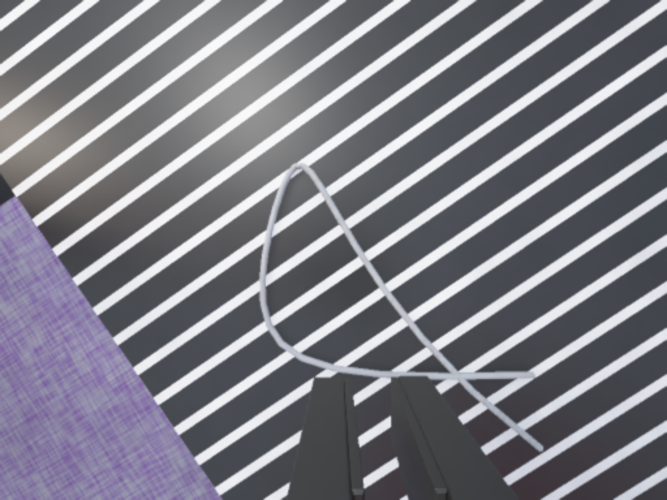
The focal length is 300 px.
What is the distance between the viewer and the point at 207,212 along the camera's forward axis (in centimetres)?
17.5

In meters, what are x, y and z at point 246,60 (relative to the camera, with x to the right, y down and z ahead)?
(-0.049, -0.108, 0.173)

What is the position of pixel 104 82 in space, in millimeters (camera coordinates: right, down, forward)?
(-133, -97, 177)

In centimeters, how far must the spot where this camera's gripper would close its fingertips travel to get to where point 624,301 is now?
16.9

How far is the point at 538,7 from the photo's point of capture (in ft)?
0.55

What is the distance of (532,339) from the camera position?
0.555 feet

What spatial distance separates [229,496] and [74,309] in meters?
0.14

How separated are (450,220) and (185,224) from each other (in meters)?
0.15

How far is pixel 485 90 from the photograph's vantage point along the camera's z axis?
6.62 inches

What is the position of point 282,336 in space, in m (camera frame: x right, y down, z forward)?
(-0.030, 0.050, 0.175)

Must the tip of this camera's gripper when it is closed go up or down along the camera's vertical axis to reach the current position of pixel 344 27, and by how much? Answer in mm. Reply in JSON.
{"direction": "up", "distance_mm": 171}

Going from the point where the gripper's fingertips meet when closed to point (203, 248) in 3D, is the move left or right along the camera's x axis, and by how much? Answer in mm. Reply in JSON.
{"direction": "left", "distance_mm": 86}

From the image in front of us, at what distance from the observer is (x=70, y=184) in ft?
0.58

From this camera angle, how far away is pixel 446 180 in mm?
170

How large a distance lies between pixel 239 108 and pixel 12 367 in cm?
20.6

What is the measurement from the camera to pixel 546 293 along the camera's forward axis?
169 millimetres

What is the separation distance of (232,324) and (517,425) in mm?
171

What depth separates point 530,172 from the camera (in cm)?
16.8

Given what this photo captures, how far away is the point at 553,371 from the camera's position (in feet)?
0.56

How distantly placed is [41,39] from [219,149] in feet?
0.41

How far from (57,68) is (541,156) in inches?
11.07

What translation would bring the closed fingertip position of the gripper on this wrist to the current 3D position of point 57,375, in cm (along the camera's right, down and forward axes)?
(-17.6, 2.9, 9.2)
